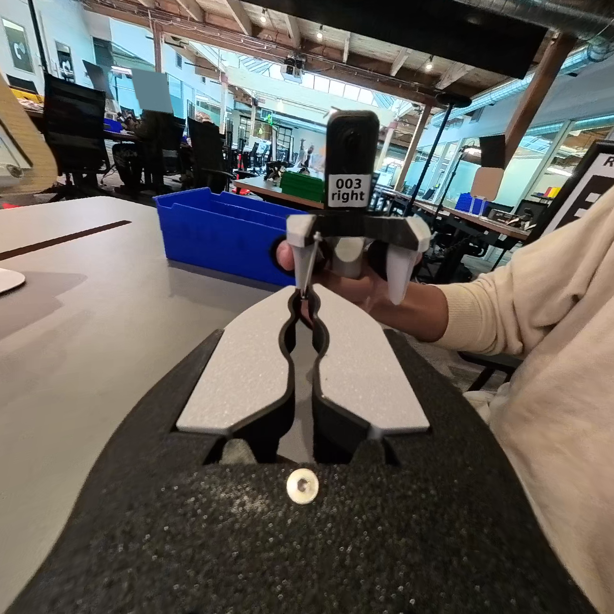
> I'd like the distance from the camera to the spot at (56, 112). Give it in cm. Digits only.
198.3
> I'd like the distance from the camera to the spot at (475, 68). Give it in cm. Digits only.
424.5
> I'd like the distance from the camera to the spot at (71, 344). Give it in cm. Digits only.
25.3
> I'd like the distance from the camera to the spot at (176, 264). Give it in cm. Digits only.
44.9
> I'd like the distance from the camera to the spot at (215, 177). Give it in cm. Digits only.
204.8
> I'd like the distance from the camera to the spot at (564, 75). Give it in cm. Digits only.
371.5
